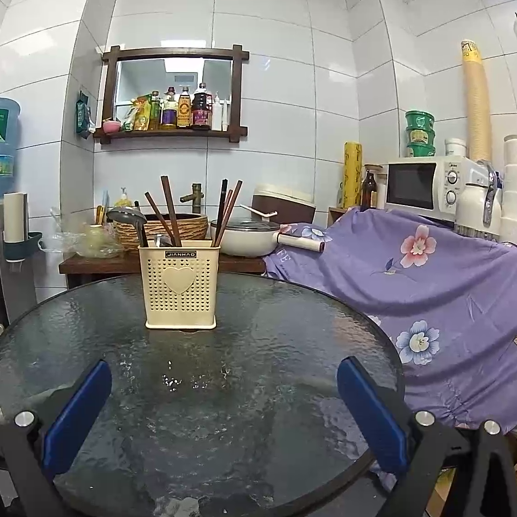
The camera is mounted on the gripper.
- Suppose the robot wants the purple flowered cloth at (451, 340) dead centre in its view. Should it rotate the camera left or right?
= right
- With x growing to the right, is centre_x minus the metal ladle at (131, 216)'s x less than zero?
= no
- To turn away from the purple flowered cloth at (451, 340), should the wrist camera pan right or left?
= left
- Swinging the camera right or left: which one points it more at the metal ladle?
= left
